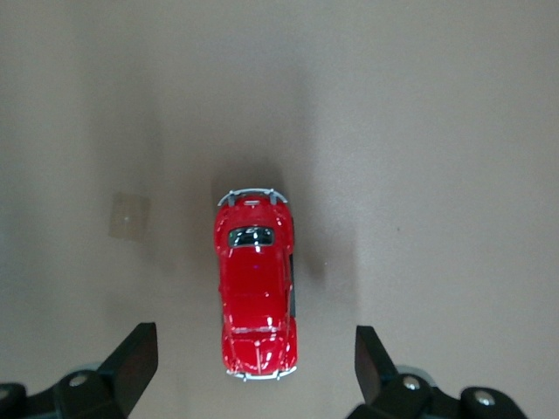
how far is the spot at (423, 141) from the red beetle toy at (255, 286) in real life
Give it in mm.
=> About 131 mm.
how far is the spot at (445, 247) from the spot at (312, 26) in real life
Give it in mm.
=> About 156 mm.
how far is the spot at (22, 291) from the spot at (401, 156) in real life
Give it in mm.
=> About 250 mm.
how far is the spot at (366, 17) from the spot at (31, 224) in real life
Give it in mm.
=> About 237 mm.
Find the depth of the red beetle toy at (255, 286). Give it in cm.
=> About 17.6 cm.
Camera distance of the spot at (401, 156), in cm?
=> About 20.4 cm.
